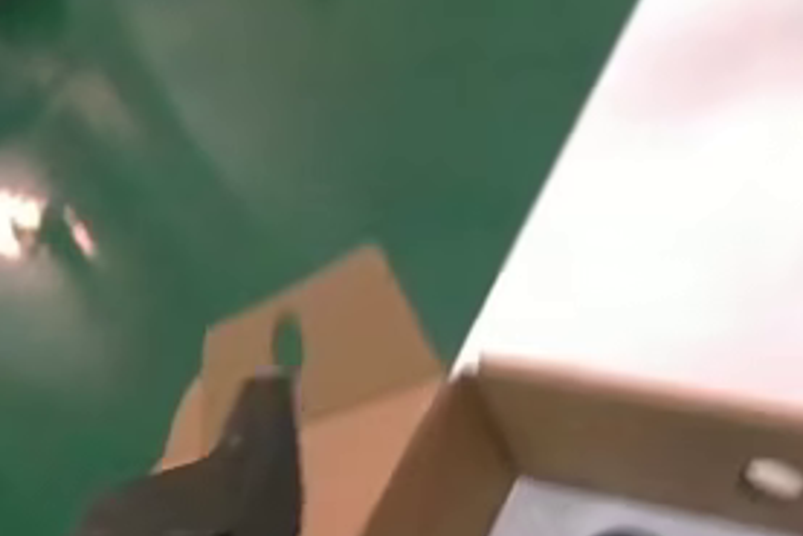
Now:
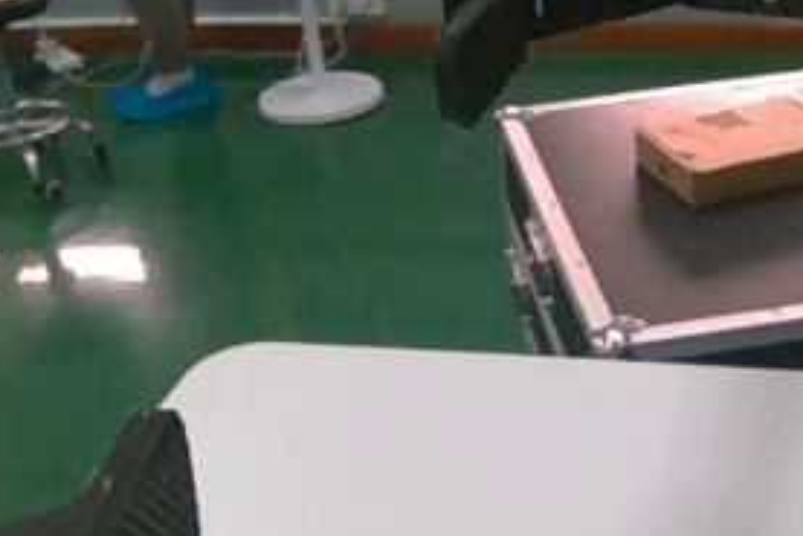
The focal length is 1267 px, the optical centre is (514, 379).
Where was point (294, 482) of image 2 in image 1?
out of view
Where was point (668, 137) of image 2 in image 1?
out of view
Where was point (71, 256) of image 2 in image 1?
out of view
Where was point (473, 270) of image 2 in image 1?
out of view
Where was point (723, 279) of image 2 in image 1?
out of view
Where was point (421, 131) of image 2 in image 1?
out of view
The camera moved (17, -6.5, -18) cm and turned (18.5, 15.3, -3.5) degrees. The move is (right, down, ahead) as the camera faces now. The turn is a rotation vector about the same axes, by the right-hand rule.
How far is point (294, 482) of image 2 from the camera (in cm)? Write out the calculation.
Match in image 1: out of view, so can't triangulate
Depth by eye ≈ 74.9 cm
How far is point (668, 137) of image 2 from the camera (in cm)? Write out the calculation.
Match in image 1: out of view, so can't triangulate
Depth by eye ≈ 167.5 cm
